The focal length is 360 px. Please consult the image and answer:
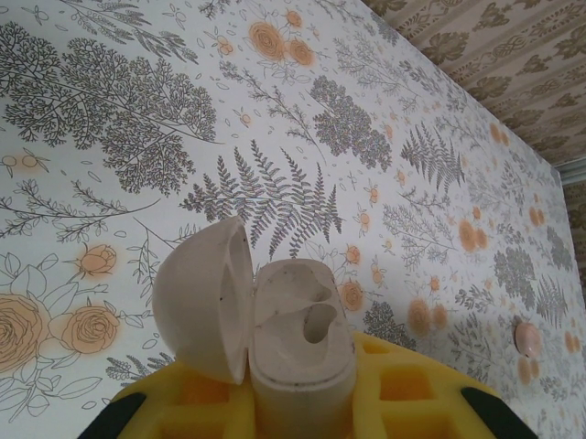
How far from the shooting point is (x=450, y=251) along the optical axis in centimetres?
46.1

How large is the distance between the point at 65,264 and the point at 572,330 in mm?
835

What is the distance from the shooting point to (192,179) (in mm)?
262

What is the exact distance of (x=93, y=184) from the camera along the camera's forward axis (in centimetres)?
22.0

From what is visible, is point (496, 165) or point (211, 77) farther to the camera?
point (496, 165)

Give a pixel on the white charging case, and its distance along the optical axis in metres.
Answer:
(302,316), 0.074 metres

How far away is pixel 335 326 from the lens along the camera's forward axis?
7.1 cm

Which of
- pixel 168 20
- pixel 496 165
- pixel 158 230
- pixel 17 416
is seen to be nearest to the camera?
pixel 17 416

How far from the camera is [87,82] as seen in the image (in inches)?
9.07

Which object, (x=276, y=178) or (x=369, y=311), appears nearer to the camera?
(x=276, y=178)

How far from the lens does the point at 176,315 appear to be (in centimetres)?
6.0

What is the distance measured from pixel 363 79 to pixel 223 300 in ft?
1.370

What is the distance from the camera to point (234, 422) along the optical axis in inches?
2.20

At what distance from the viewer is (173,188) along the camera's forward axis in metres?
0.251

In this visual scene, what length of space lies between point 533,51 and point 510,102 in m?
0.128

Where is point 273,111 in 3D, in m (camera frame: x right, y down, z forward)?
(-0.021, -0.099, 0.325)

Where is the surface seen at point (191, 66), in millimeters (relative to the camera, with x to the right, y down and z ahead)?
(-83, -122, 282)

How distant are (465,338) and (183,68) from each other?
1.417ft
